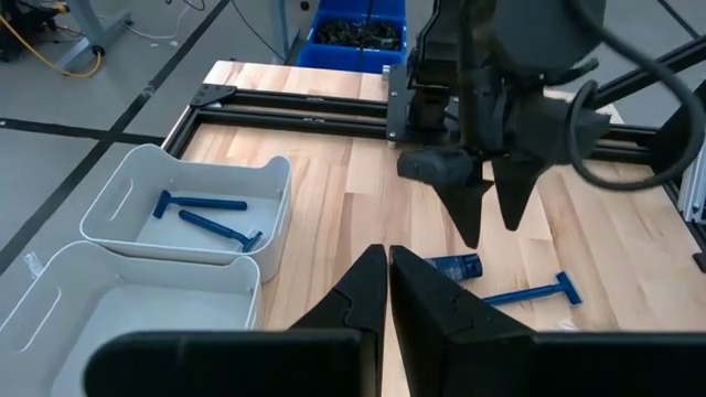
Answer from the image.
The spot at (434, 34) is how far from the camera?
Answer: about 44cm
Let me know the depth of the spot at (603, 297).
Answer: about 41cm
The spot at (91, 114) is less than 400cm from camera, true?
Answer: yes
